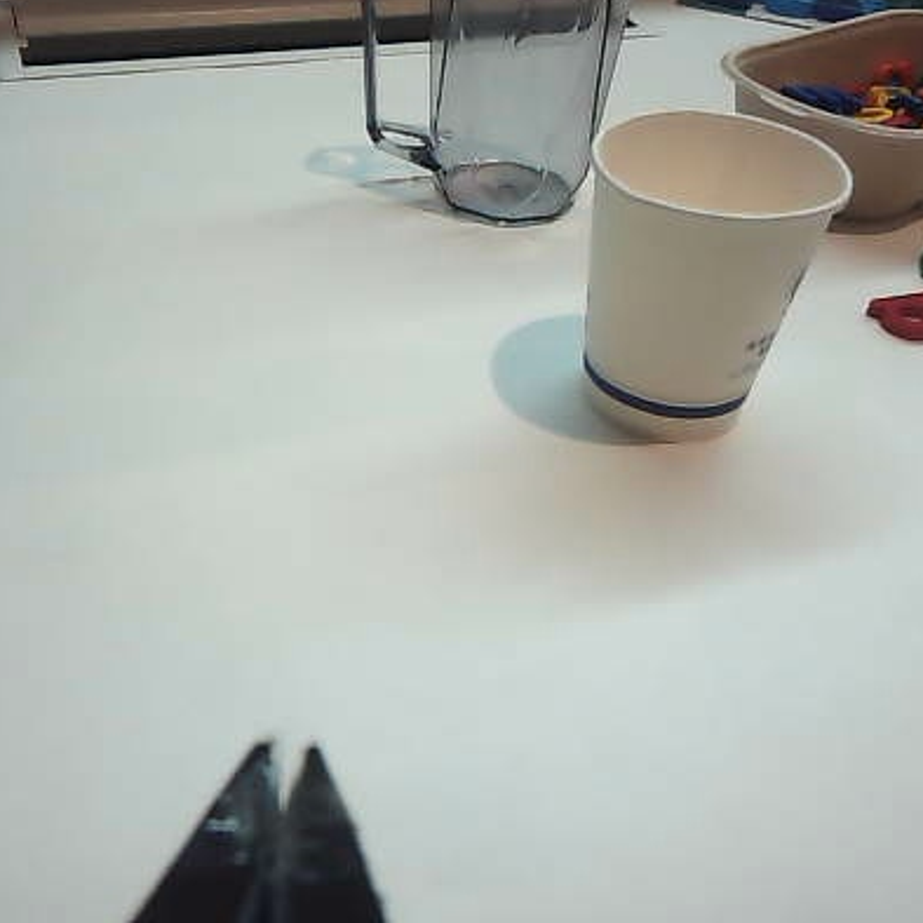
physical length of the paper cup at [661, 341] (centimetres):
10
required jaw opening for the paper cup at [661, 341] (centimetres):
6
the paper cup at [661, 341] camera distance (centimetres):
31
